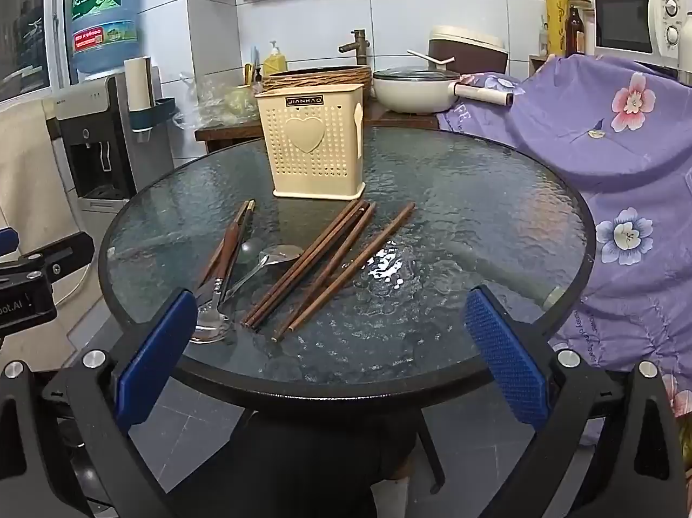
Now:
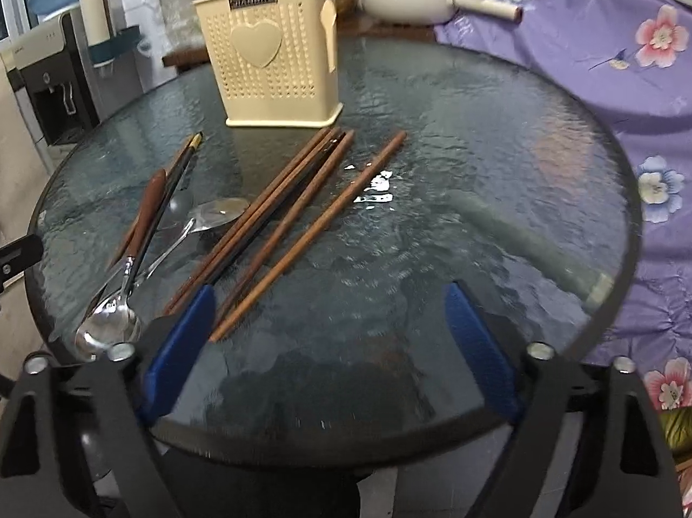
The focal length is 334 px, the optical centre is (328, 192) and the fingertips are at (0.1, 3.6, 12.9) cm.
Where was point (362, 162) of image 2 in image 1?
[383, 224]
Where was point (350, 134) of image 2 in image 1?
[373, 204]
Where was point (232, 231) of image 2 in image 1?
[295, 266]
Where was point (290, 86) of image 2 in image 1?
[328, 167]
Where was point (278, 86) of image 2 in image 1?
[319, 167]
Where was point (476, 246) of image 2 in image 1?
[471, 281]
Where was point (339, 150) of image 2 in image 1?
[367, 215]
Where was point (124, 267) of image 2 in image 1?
[213, 285]
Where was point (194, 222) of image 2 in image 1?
[268, 257]
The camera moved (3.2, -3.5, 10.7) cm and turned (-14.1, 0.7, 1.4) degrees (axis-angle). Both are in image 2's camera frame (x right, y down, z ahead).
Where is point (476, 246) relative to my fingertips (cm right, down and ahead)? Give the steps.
Match in image 1: (471, 281)
Lens distortion: too large to triangulate
Estimated depth ≈ 20.5 cm
Right of the camera ≈ 9.9 cm
Down from the camera ≈ 3.6 cm
From the fingertips = (right, down, depth) − fingertips = (9.9, 3.6, 20.5) − (0.1, 3.6, 12.9) = (9.8, 0.0, 7.6) cm
Between the fingers? no
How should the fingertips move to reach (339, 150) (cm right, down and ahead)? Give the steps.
Match in image 1: (367, 215)
Lens distortion: small
Corrected for the turn = (367, 215) rotated by (14.1, -0.7, -1.4) degrees = (363, 131)
Parallax in x = 363 − 339 = 24 px
Pixels from centre = 363 − 328 = 35 px
Depth = (focal length × move right − pixels from centre × move ahead) / parallax = (334 × 3.2 − 35 × 10.7) / 24 = (1068.8 − 374.5) / 24 = 694.3 / 24 = 28.9 cm
Right of the camera = (x − centre x) × depth / focal length = (339 − 328) × 28.9 / 334 = 1.0 cm
Down from the camera = (y − centre y) × depth / focal length = (150 − 192) × 28.9 / 334 = -3.6 cm
From the fingertips = (right, down, depth) − fingertips = (1.0, -3.6, 28.9) − (0.1, 3.6, 12.9) = (0.9, -7.2, 16.0) cm
Between the fingers? no
